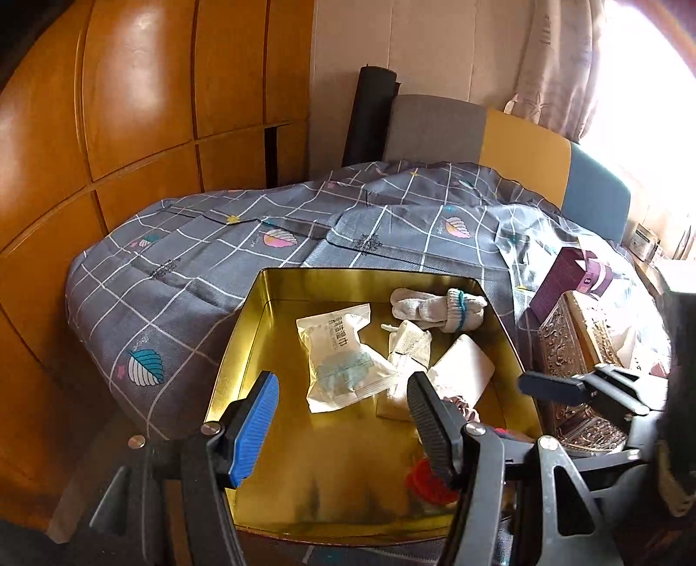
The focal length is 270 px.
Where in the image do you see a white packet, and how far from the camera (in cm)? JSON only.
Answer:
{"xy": [339, 356], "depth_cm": 24.0}

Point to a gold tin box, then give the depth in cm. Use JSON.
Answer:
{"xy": [244, 344], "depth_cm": 26.6}

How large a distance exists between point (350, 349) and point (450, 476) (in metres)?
0.183

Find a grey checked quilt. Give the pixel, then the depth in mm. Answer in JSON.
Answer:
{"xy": [217, 261], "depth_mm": 418}

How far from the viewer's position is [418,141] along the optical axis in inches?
34.85

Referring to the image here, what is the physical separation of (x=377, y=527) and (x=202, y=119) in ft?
3.476

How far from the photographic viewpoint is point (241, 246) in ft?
1.485

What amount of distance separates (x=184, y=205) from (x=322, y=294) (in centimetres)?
56.6

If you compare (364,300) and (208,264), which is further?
(208,264)

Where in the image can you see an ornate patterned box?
(573, 365)

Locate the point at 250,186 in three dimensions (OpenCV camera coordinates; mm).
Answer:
(-392, -504, 1032)

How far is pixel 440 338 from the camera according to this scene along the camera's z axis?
299mm

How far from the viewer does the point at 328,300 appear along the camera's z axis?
13.68 inches

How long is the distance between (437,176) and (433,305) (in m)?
0.598

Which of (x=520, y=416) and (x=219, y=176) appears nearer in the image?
(x=520, y=416)

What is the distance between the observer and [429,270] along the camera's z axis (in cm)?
41.6

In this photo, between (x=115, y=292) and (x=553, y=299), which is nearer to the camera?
(x=553, y=299)

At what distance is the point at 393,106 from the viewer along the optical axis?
2.857 feet

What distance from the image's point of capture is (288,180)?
1.229 meters

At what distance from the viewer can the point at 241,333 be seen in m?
0.260

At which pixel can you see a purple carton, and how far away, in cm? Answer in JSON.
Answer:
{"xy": [569, 279], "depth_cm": 27.3}

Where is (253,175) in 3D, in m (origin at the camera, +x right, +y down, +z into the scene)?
(-0.379, -0.552, 1.012)
